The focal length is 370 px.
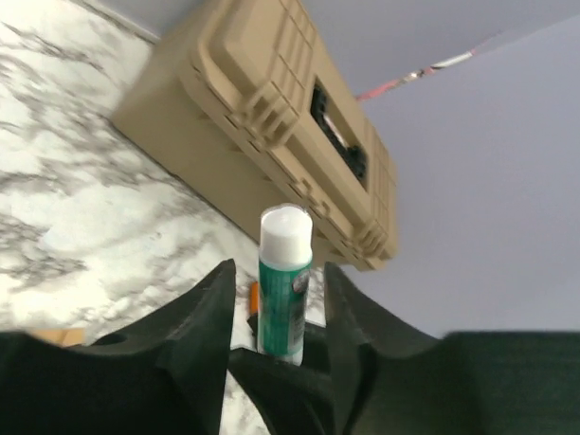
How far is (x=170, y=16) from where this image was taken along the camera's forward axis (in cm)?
54.1

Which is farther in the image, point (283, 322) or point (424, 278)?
point (424, 278)

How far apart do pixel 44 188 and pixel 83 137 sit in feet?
0.263

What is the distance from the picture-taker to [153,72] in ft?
1.490

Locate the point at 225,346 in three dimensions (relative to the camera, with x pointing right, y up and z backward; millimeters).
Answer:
(-20, -40, -116)

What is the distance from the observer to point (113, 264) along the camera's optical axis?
42.8cm

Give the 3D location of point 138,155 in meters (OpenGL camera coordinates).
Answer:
(-0.199, 0.081, -0.492)

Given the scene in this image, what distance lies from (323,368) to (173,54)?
1.304ft

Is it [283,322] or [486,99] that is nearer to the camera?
[283,322]

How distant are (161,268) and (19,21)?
313mm

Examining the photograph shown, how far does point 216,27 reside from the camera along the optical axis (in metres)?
0.366

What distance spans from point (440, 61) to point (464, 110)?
0.122 metres

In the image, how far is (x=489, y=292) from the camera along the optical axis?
0.705 meters

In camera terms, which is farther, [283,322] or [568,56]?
[568,56]

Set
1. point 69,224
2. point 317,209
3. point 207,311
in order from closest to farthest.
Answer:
point 207,311, point 69,224, point 317,209

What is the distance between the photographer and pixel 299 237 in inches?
4.92

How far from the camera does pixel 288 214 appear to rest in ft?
0.425

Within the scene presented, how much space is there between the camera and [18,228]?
0.357m

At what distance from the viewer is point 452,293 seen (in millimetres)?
743

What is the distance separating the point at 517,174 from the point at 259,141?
550mm

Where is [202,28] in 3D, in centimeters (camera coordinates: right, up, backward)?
(-8.5, 18.3, -36.2)

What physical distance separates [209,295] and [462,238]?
73.8cm

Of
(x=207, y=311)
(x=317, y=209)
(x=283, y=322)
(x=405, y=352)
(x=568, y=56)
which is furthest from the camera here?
(x=568, y=56)
